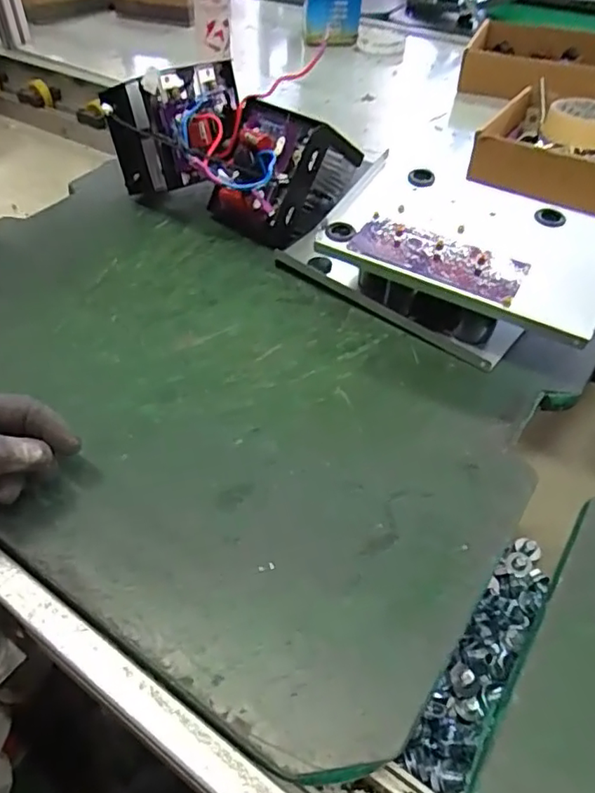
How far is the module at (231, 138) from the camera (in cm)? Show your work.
Endpoints: (116, 154), (363, 154)
Physical size ≈ 25.2 cm
Size in the image = 363 − 116 = 247 px
Focal length ≈ 560 px
Distance from the camera = focal length × physical size ÷ size in the image = 560 × 25.2 ÷ 247 = 57.1 cm
